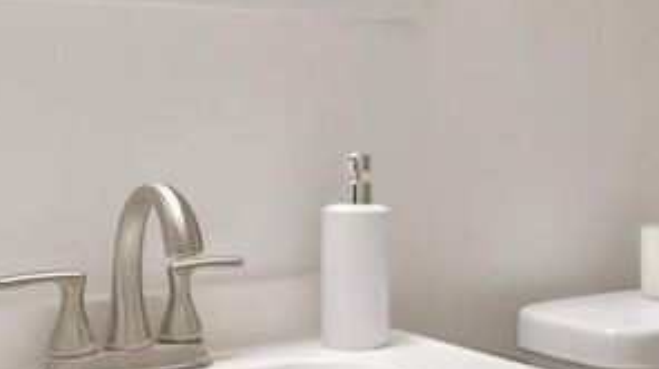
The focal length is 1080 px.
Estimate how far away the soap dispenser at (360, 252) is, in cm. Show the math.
Edges: (356, 153), (355, 352)
Actual size ≈ 19.5 cm
Size in pixels = √((356 - 355)² + (352 - 153)²) = 199 px
Distance = focal length × actual size / size in pixels = 1080 × 19.5 / 199 = 105.8 cm
